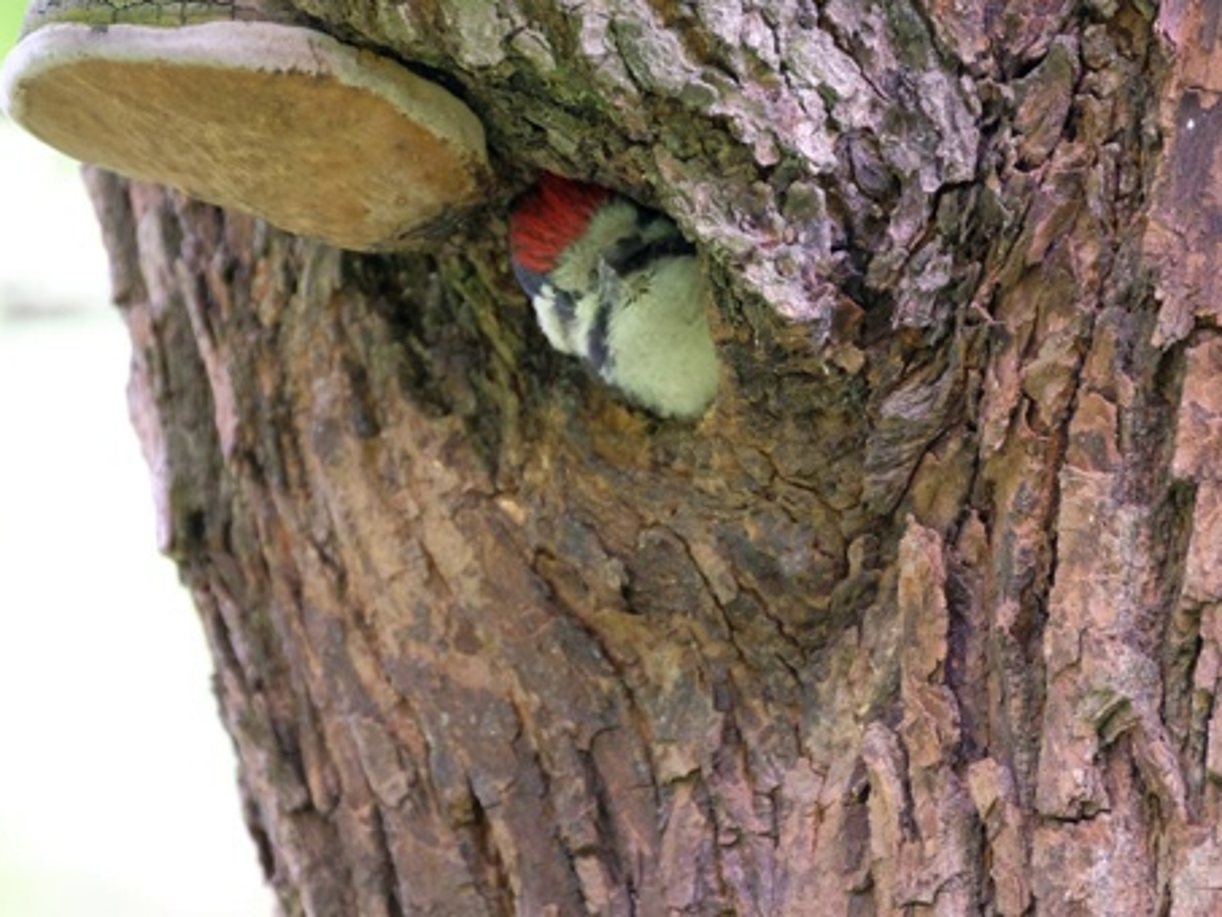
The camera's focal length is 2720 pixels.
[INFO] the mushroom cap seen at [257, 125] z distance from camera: 521 mm.
